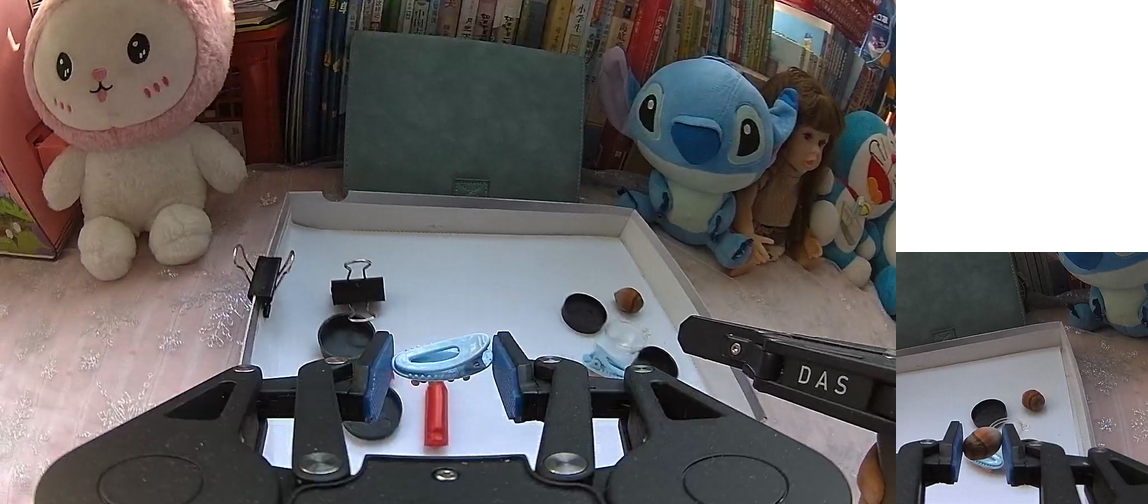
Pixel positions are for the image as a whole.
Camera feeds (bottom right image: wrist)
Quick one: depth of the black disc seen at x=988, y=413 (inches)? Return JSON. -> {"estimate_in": 10.6}
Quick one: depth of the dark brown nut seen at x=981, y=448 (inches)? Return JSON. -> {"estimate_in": 5.4}
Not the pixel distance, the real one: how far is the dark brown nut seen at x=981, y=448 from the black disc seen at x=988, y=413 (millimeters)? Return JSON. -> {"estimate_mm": 132}
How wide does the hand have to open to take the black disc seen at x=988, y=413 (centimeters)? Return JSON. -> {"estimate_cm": 3.4}
